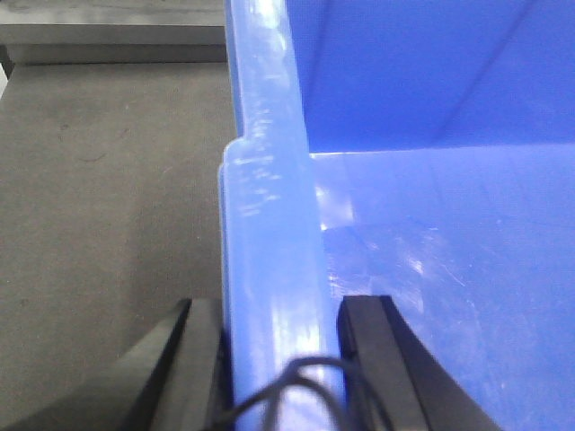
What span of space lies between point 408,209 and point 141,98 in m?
0.59

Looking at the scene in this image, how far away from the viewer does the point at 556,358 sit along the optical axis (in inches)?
10.96

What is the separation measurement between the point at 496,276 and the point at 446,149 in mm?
109

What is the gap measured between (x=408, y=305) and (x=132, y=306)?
370mm

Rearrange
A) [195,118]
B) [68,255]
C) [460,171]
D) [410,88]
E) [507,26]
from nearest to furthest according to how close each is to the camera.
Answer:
1. [507,26]
2. [410,88]
3. [460,171]
4. [68,255]
5. [195,118]

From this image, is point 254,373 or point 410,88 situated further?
point 410,88

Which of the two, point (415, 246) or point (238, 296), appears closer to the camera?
point (238, 296)

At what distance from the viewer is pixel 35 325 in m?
0.51

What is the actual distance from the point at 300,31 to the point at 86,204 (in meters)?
0.50

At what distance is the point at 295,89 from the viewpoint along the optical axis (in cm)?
12.9

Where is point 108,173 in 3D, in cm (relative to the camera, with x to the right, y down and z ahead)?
(-25.5, -3.4, 67.2)

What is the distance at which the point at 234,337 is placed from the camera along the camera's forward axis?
0.09m

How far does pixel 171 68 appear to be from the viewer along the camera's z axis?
815 mm

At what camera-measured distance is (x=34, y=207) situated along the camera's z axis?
619mm

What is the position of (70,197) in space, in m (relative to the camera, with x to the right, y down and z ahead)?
(-0.295, 0.002, 0.637)

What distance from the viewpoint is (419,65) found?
264mm

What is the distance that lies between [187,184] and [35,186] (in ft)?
0.71

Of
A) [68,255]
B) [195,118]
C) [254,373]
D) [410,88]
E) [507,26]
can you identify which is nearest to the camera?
[254,373]

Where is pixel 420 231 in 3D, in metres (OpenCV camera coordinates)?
(0.100, 0.024, 0.311)

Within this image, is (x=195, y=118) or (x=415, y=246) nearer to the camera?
(x=415, y=246)

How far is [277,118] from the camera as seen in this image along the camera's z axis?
0.12m

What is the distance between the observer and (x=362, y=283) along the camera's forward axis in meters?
0.29

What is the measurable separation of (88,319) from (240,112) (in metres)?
0.48
